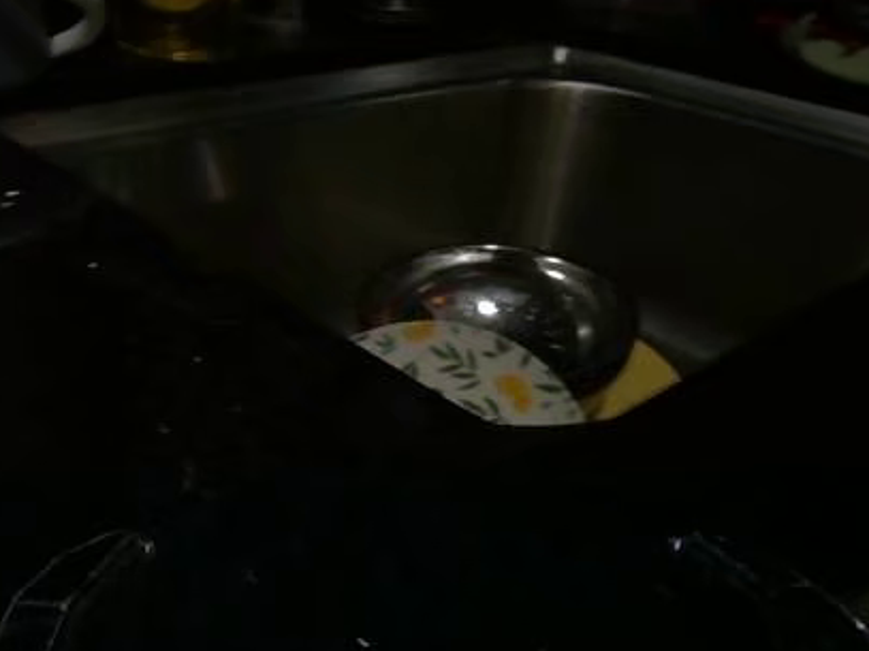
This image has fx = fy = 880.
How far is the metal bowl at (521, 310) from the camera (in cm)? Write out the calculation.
Physical span ≈ 15.5 cm
Edge pixels: (394, 269), (631, 346)
Span in the image = sqrt((631 - 394)^2 + (346 - 269)^2) = 249 px
Depth = focal length * physical span / span in the image = 880 * 15.5 / 249 = 54.8 cm
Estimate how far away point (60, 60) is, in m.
0.485
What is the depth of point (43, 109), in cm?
47.6
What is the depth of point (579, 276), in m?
0.554
